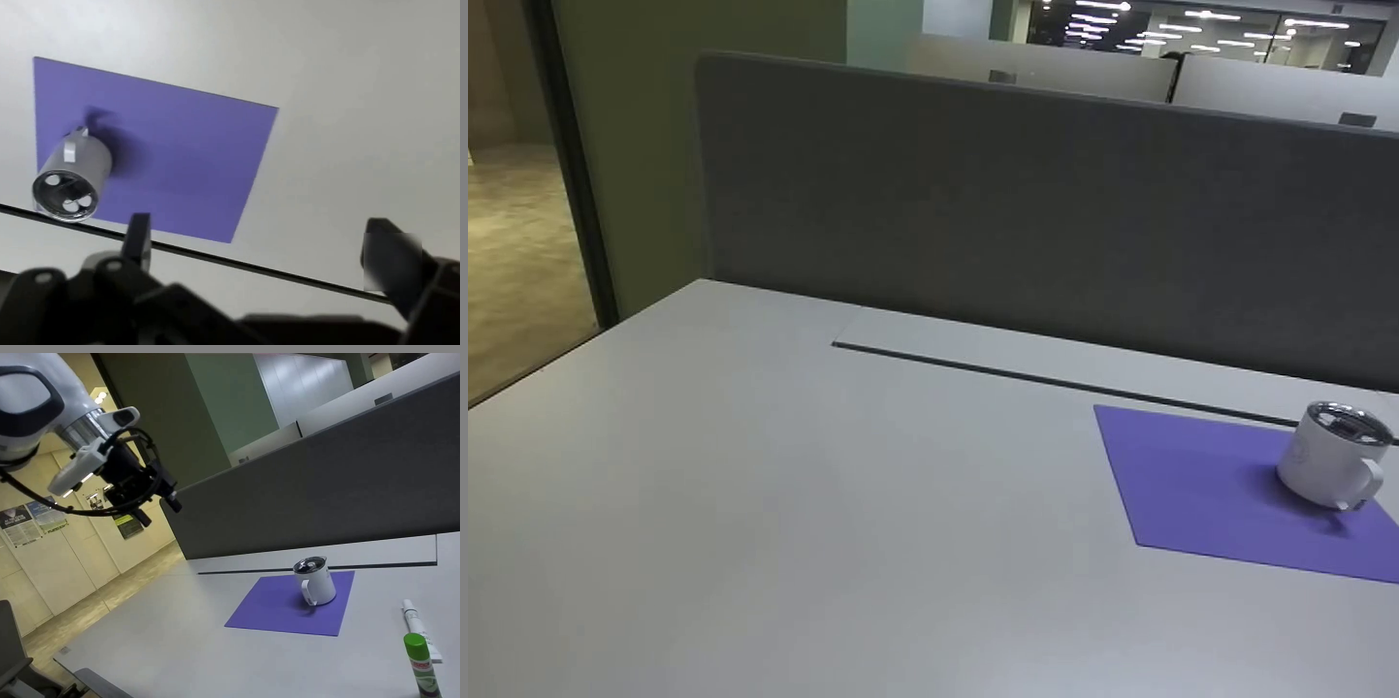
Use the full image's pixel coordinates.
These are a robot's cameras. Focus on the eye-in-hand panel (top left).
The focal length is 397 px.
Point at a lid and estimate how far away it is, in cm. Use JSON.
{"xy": [66, 195], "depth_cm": 51.9}
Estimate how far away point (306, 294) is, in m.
0.75
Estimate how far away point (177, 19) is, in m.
0.47
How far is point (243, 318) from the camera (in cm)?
79.6
